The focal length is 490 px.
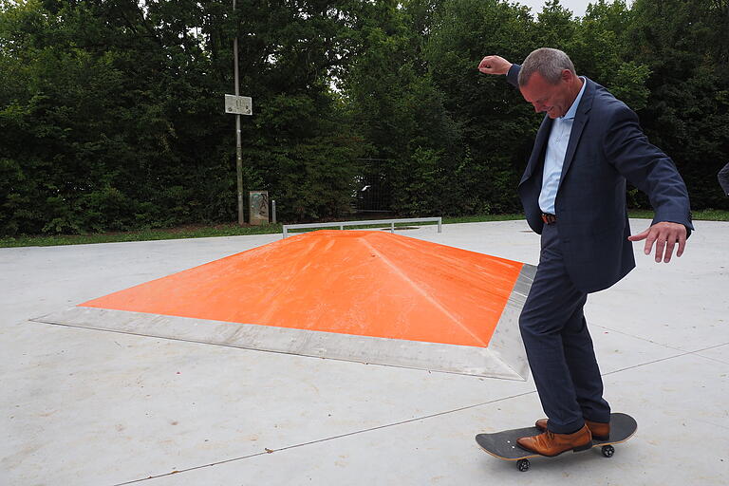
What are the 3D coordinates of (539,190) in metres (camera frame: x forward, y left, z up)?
(2.05, -0.73, 0.22)

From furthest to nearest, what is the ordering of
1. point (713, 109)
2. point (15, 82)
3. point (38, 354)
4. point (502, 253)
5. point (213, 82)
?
point (713, 109) → point (213, 82) → point (15, 82) → point (502, 253) → point (38, 354)

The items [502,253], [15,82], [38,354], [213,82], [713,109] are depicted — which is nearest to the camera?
[38,354]

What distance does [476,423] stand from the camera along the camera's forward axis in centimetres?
231

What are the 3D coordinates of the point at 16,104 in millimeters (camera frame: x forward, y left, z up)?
(11305, 8031, 3188)

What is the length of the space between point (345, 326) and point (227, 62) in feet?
41.4

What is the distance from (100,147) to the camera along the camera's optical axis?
1236 centimetres

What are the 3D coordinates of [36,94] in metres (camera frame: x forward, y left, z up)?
(11.54, 7.73, 3.50)

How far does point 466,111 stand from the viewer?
693 inches

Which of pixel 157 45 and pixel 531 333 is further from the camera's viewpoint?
pixel 157 45

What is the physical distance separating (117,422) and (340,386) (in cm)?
113

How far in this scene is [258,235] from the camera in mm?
11133

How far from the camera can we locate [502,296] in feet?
13.5

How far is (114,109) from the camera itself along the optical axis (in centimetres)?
1288

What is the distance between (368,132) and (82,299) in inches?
492

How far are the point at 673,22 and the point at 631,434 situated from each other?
22.1 metres

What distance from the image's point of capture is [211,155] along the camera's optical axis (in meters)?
14.6

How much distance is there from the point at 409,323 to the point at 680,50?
2029cm

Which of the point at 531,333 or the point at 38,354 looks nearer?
the point at 531,333

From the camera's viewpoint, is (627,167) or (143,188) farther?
(143,188)

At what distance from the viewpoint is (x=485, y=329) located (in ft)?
10.9

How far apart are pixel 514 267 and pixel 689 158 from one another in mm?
16680

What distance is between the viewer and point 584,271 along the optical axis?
5.89 ft
